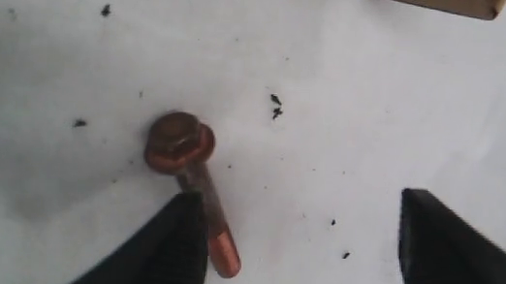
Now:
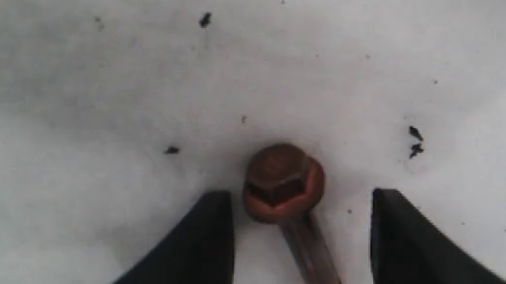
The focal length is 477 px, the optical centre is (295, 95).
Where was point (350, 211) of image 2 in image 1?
[230, 167]
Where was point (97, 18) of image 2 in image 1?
[11, 10]
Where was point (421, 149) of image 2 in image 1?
[280, 112]
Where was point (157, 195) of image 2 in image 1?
[67, 165]
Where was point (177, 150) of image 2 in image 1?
[84, 123]
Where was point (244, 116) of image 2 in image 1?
[141, 91]
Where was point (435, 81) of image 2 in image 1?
[287, 57]
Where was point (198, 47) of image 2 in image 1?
[99, 34]
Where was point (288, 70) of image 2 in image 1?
[174, 51]
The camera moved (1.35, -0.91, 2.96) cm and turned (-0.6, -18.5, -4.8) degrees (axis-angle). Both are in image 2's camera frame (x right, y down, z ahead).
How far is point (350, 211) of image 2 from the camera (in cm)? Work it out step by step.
Match in image 1: (230, 167)
Lens distortion: small
With the camera's turn undone = (230, 167) rotated by (0.6, 18.5, 4.8) degrees = (380, 163)
Parallax in y = 163 − 211 = -48 px
Pixels from centre = 163 − 95 = 68 px
Depth = (focal length × move down − pixels from centre × move ahead) ÷ parallax = (477 × (-0.91) − 68 × 2.96) ÷ (-48) = (-434.07 − 201.28) ÷ (-48) = -635.35 ÷ (-48) = 13.2 cm
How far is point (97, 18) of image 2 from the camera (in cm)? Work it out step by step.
Match in image 1: (11, 10)
Lens distortion: small
With the camera's turn undone = (11, 10) rotated by (0.6, 18.5, 4.8) degrees = (198, 0)
Parallax in x = 198 − 97 = 101 px
Pixels from centre = 198 − 295 = -97 px
Depth = (focal length × move right − pixels from centre × move ahead) ÷ parallax = (477 × 1.35 − (-97) × 2.96) ÷ 101 = (643.95 − (-287.12)) ÷ 101 = 931.07 ÷ 101 = 9.2 cm
